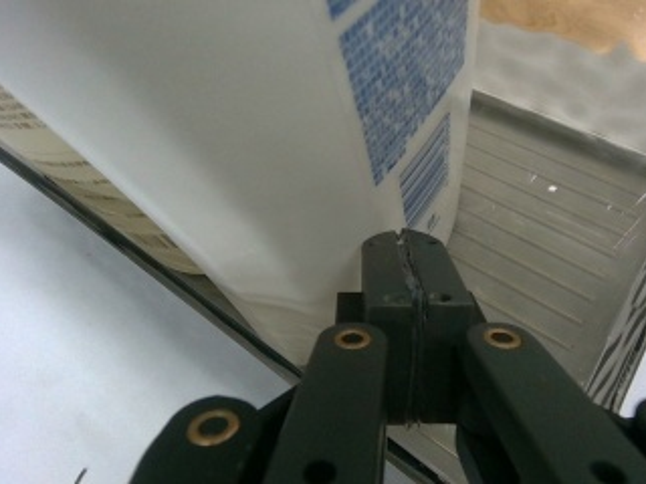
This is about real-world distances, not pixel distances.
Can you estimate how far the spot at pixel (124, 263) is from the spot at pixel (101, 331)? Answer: 3 centimeters
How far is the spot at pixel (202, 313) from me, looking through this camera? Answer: 18 centimeters
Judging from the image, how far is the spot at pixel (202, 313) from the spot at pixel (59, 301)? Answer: 7 centimeters
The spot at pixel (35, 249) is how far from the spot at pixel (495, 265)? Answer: 20 centimeters
